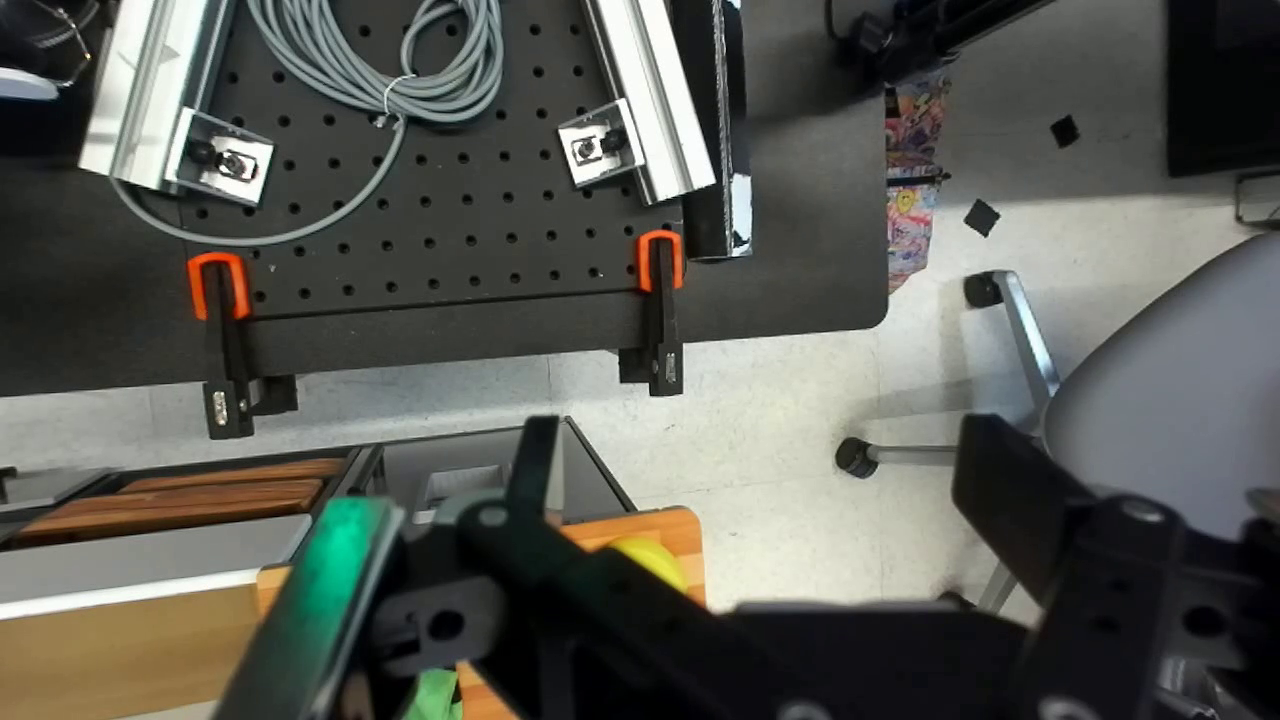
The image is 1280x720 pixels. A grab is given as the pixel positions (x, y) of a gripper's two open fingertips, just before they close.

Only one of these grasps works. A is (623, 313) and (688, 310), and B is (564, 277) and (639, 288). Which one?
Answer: A

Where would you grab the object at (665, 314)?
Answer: [[630, 312], [681, 311]]

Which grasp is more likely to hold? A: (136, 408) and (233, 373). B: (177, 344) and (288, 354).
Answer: B

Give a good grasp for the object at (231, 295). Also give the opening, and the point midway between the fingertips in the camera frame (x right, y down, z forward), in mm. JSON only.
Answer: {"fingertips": [[198, 345], [264, 341]], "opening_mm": 37, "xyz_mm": [-245, -11, 442]}

